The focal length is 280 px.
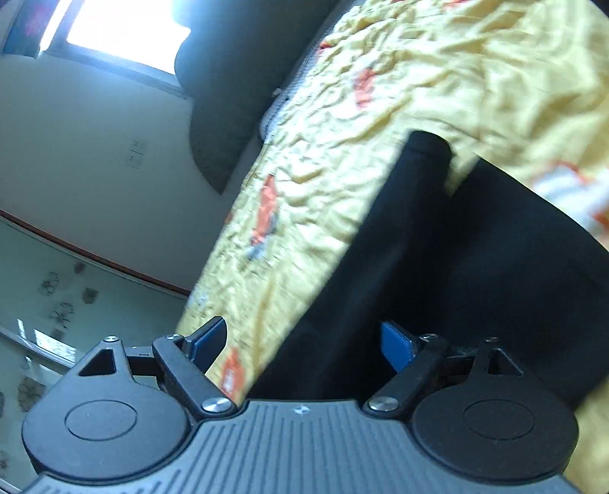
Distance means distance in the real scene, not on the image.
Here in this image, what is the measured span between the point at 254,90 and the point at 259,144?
0.942ft

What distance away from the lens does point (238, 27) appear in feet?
3.194

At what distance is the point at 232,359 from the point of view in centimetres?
35.1

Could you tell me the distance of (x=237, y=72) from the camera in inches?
43.79

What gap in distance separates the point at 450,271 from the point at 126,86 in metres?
1.567

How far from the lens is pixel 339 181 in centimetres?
25.6

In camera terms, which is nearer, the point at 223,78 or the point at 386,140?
the point at 386,140

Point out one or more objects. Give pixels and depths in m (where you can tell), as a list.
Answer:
- bright window (126, 30)
- pants (437, 266): 0.133 m

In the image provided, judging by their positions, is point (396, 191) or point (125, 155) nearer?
point (396, 191)

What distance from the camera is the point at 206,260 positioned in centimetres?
170.8

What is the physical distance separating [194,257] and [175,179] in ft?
1.717

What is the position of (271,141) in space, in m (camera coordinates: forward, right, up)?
(0.621, -0.077, 0.264)

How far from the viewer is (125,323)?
1.270 m

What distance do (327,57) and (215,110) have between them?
0.921 meters

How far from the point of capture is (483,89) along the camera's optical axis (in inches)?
4.85

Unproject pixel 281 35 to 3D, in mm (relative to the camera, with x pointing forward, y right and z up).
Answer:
(1034, -109, 1029)

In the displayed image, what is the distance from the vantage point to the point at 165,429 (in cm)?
4.3

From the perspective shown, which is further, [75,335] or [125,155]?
[125,155]
